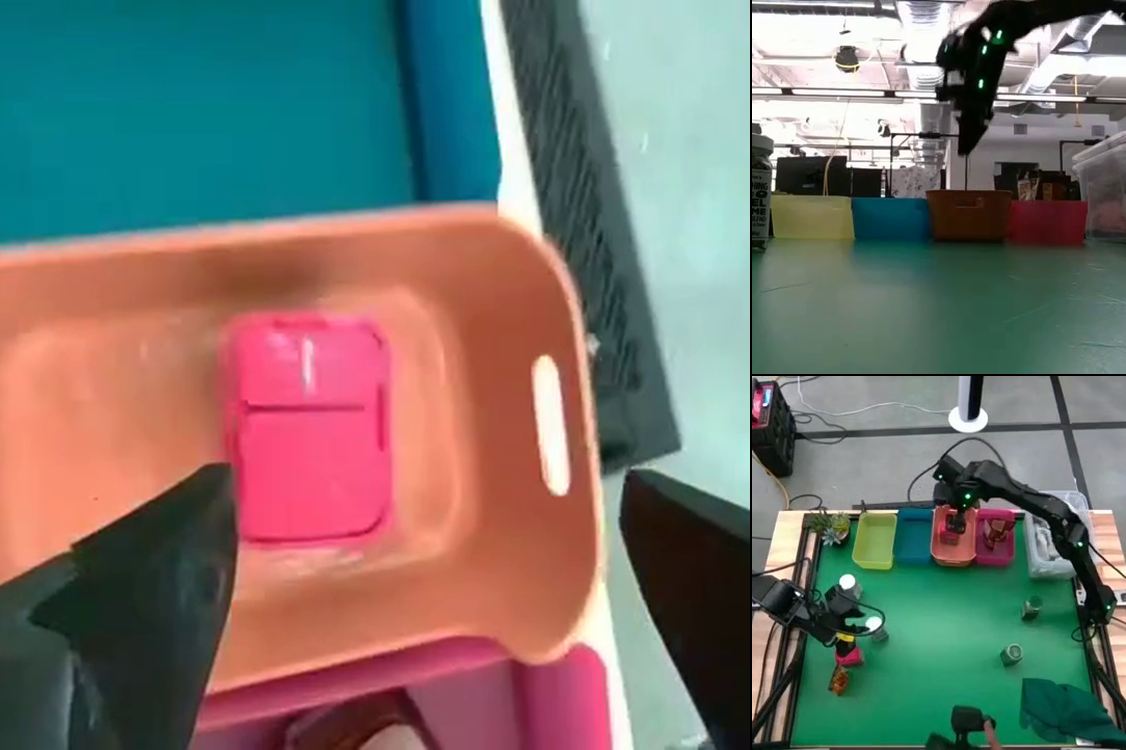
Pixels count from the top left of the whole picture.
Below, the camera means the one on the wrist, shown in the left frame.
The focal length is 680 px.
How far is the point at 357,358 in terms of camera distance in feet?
0.611

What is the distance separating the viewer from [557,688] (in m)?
0.237

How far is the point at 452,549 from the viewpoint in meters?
0.281

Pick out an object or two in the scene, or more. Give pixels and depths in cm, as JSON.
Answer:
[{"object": "pink-red cube packet", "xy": [307, 424], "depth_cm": 18.5}]

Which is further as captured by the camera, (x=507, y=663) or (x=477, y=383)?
(x=477, y=383)

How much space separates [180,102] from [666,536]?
0.238 m

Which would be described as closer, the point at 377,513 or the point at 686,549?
the point at 686,549

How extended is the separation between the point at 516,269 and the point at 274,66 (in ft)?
0.435

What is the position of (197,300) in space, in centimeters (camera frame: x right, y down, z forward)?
(-6.1, -2.5, 23.1)

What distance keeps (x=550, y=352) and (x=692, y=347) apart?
3.906 ft

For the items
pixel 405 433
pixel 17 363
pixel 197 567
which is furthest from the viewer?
pixel 405 433

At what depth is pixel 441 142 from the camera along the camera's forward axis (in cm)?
26.9

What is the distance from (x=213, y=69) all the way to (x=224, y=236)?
11.5cm

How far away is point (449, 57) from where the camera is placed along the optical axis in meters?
0.254

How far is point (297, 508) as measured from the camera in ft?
0.611

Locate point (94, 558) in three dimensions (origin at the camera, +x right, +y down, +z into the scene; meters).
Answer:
(-0.030, 0.020, 0.071)

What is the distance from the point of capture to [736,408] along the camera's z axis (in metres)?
1.318

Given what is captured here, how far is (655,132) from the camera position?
1255 millimetres
